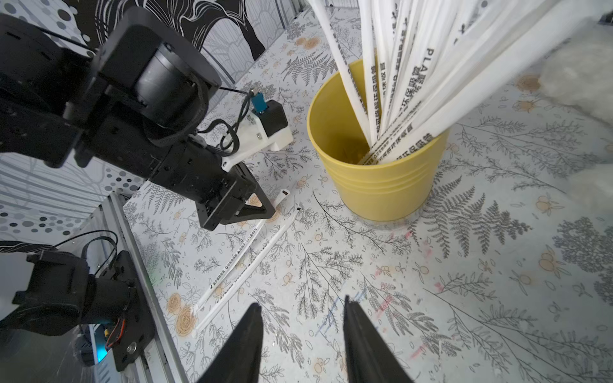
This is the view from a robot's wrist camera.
**Question:** From the camera, how far is pixel column 126, row 305? Roughly is fine.
**Answer:** about 0.36 m

**Question:** What is the distance between the camera and pixel column 275, row 312? Roughly is fine.
**Answer:** about 0.29 m

**Question:** In this picture, how far from the camera is pixel column 252, row 122? Roughly is fine.
**Answer:** about 0.24 m

**Question:** which is nearer, pixel column 543, row 76 or pixel column 475, row 96
**Answer:** pixel column 475, row 96

**Question:** In this picture, how far from the camera is pixel column 486, row 181? Roughly is fine.
**Answer:** about 0.26 m

**Question:** the camera and pixel column 279, row 70 less than 0.7 m apart?
**Answer:** yes

